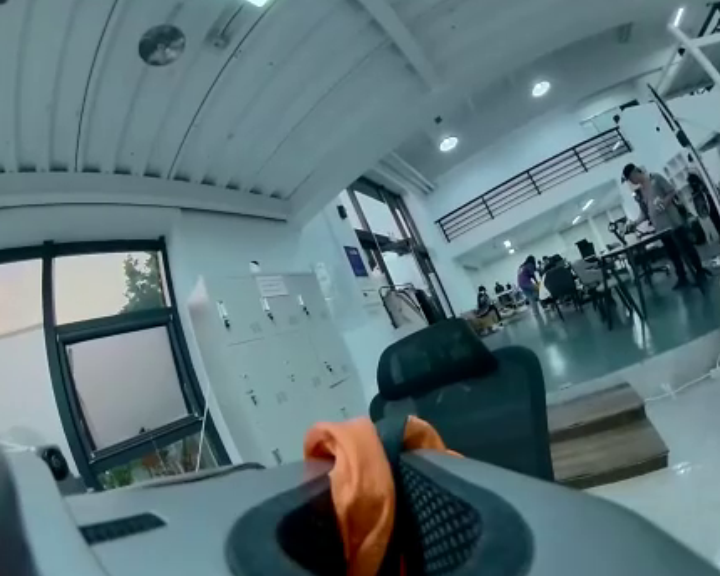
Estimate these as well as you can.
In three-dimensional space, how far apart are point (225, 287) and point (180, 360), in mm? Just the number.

799

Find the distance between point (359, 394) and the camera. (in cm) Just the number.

182

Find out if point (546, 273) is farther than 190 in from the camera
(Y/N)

N

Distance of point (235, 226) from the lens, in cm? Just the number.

227

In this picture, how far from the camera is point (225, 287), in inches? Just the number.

58

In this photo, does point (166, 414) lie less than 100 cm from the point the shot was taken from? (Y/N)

N

